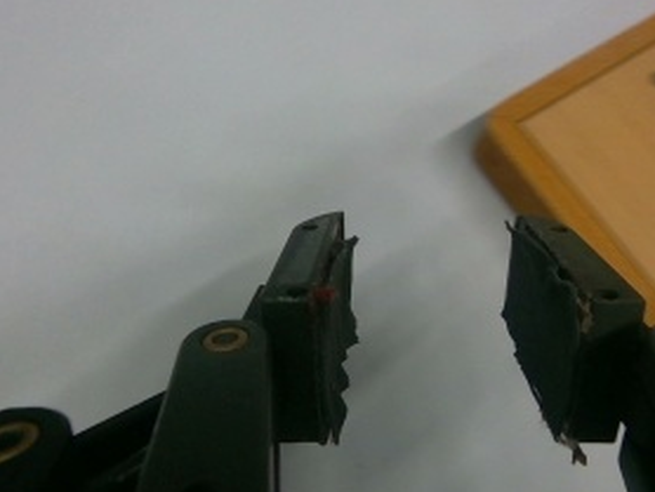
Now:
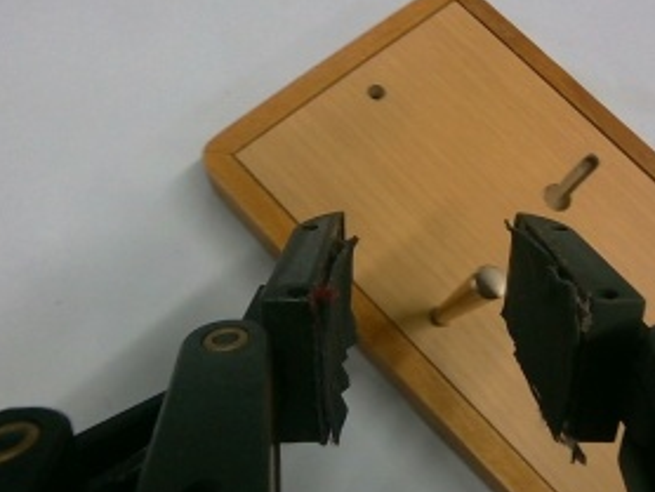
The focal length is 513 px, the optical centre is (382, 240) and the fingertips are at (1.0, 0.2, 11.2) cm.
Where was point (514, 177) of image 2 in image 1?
out of view
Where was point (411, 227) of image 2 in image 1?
out of view
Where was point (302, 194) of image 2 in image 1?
[586, 171]
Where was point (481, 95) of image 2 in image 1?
out of view
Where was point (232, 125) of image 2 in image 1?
[515, 94]
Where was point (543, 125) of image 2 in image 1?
out of view
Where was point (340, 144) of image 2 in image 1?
[623, 127]
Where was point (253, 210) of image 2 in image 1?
[539, 181]
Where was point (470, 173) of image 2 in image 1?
out of view
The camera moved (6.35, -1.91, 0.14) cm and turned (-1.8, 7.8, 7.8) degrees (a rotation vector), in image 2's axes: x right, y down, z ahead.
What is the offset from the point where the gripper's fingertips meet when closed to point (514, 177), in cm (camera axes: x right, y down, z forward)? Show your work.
Match in image 1: out of view, so can't triangulate
Depth ≈ 17.8 cm
Right of the camera = (x - centre x) × depth / focal length = (514 - 382) × 17.8 / 513 = 4.6 cm
Down from the camera = (y - centre y) × depth / focal length = (177 - 240) × 17.8 / 513 = -2.2 cm
Offset = (right, down, depth) - fingertips = (4.6, -2.2, 17.8) - (1.0, 0.2, 11.2) = (3.6, -2.4, 6.6) cm
Between the fingers? no
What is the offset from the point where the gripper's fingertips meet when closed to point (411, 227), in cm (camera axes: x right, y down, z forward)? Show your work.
Match in image 1: out of view, so can't triangulate
Depth ≈ 16.9 cm
Right of the camera = (x - centre x) × depth / focal length = (411 - 382) × 16.9 / 513 = 1.0 cm
Down from the camera = (y - centre y) × depth / focal length = (227 - 240) × 16.9 / 513 = -0.4 cm
Offset = (right, down, depth) - fingertips = (1.0, -0.4, 16.9) - (1.0, 0.2, 11.2) = (0.0, -0.6, 5.7) cm
Between the fingers? no
